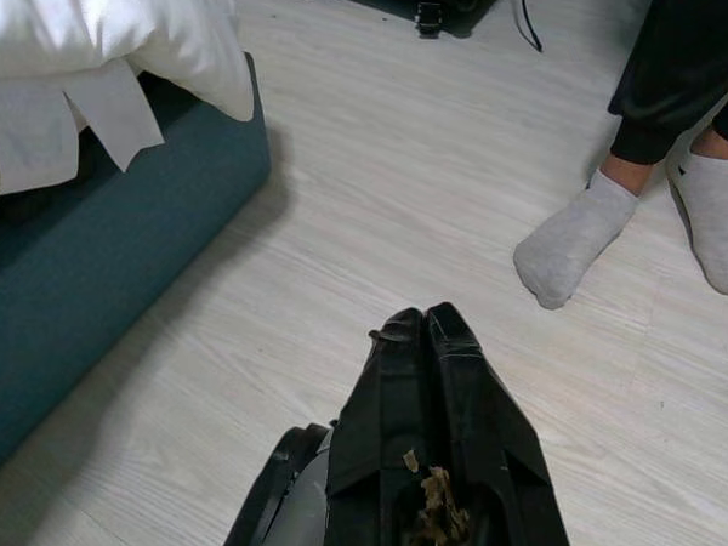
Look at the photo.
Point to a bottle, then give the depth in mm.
not found
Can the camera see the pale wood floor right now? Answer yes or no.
yes
